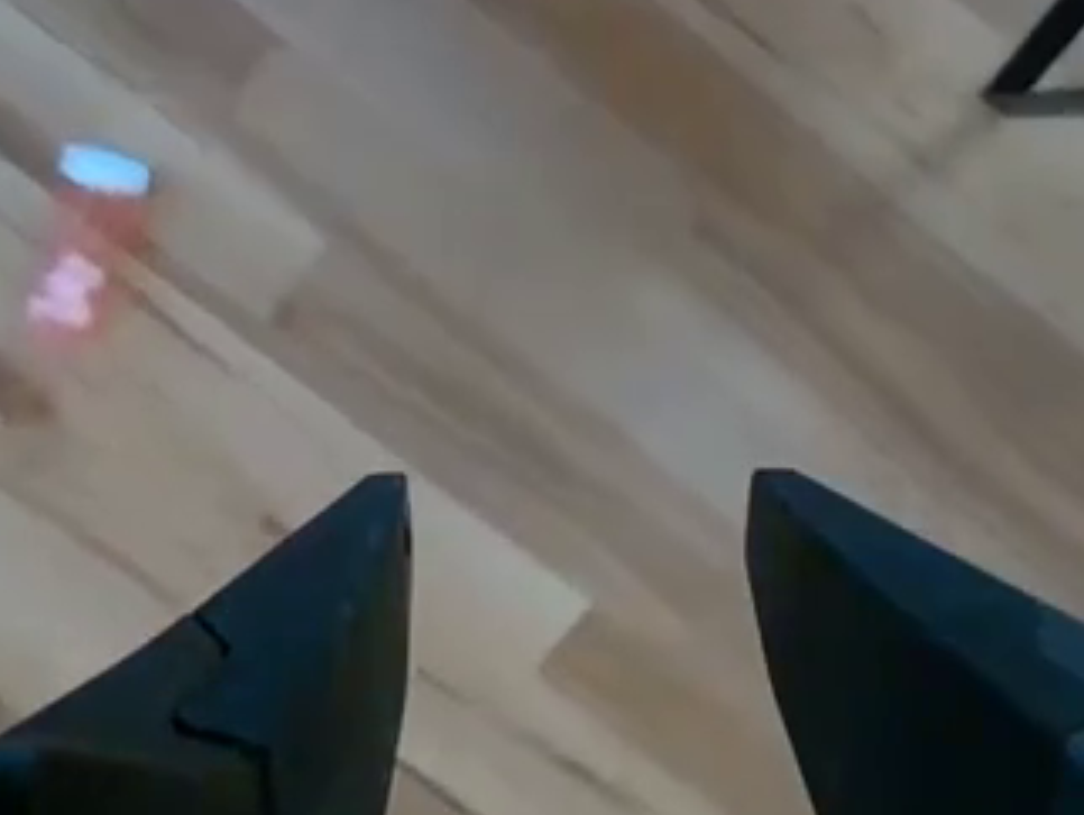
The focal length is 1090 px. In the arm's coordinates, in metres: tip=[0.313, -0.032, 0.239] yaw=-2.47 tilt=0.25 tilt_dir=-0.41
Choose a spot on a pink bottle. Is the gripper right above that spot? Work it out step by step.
Pink bottle: at (82, 244)
Where the gripper would land: (619, 280)
Gap right in the picture ≈ -0.176 m
Gap up in the picture ≈ 0.011 m
Picture right, in the arm's axes = (cos(yaw), sin(yaw)) = (cos(-2.47), sin(-2.47)) = (-0.783, -0.622)
Picture up, in the arm's axes = (-sin(yaw), cos(yaw)) = (0.622, -0.783)
Move = gap right × picture right + gap up × picture up = -0.176 × (-0.783, -0.622) + 0.011 × (0.622, -0.783) = (0.145, 0.101) m
New position = tip + move = (0.313, -0.032) + (0.145, 0.101) = (0.458, 0.069) m
Distance to move = √(0.145² + 0.101²) = 0.177 m
Lined up (within 0.02 m)? 0.177 ≥ 0.02, so no
